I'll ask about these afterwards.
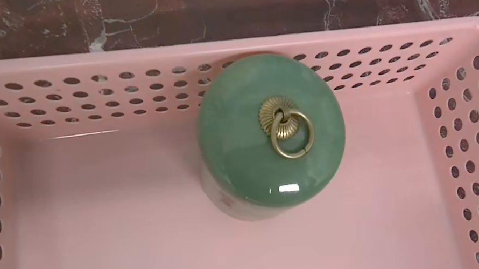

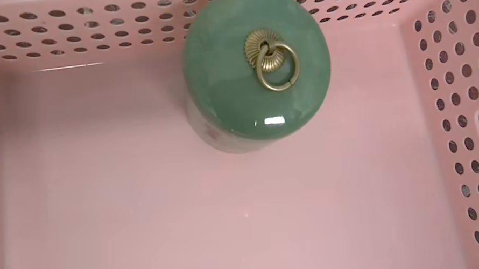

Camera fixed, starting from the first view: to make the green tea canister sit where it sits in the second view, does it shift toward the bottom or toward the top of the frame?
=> toward the top
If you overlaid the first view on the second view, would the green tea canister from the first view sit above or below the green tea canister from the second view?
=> below
